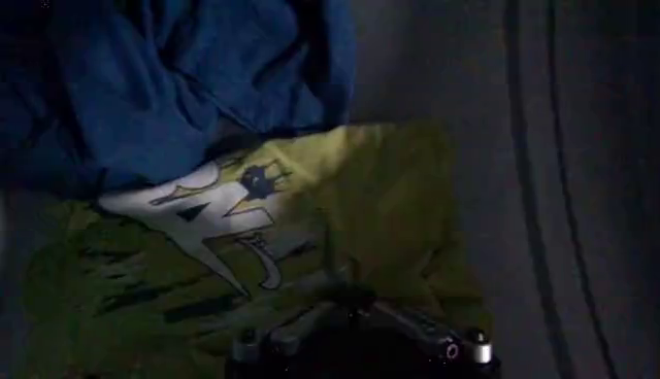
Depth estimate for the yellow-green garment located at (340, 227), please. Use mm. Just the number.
170
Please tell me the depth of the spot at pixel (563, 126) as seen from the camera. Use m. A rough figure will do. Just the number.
0.18
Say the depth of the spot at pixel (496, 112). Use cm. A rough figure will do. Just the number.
18
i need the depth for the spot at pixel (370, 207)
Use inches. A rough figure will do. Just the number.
7
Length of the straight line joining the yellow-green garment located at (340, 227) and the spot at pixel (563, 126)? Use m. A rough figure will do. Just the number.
0.13
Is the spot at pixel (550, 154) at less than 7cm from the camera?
No.
